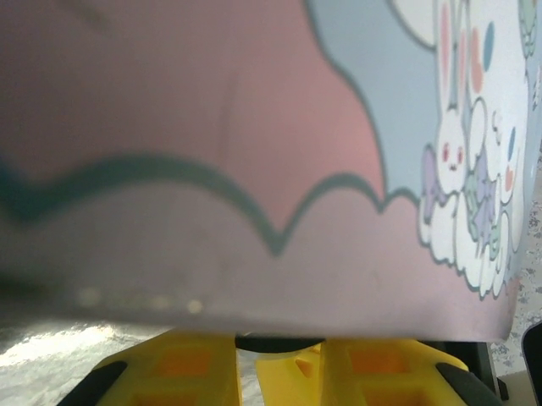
Operator: Checking: how far is the point at (526, 260) from my camera right now? Roughly is fine.
Robot: About 0.57 m.
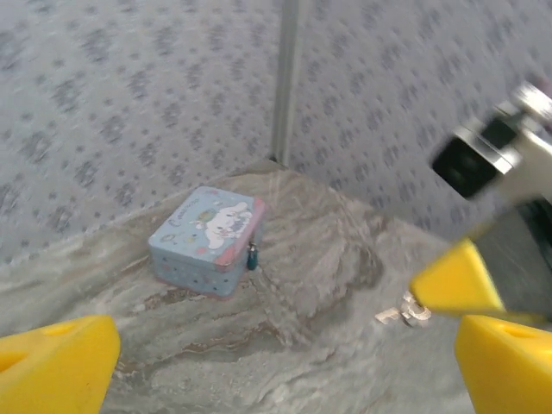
Operator: Checking: how far is the point at (496, 335) from my camera right now? Roughly is fine.
Robot: About 0.08 m.
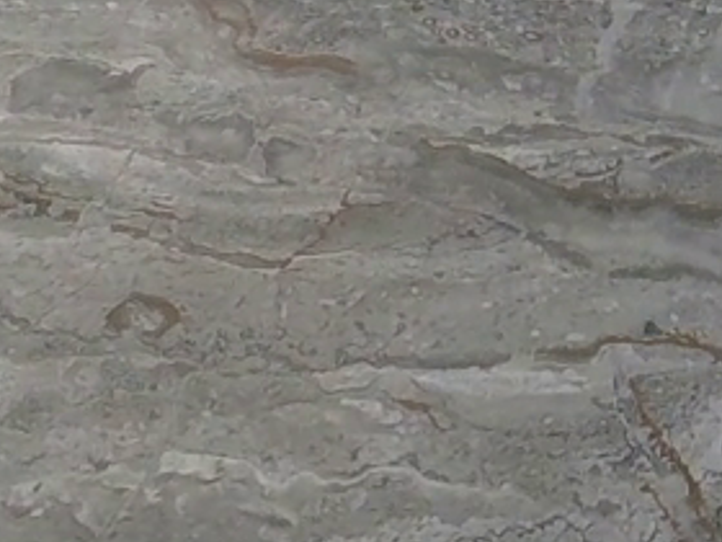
Operator: Checking: how far is the point at (279, 509) from my camera right now? Roughly is fine.
Robot: About 0.18 m.
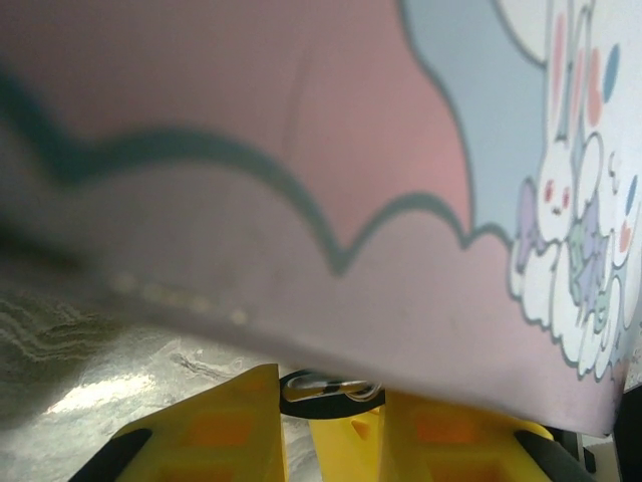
Operator: Checking: how far is the point at (118, 336) from my camera right now? Roughly is fine.
Robot: About 0.09 m.
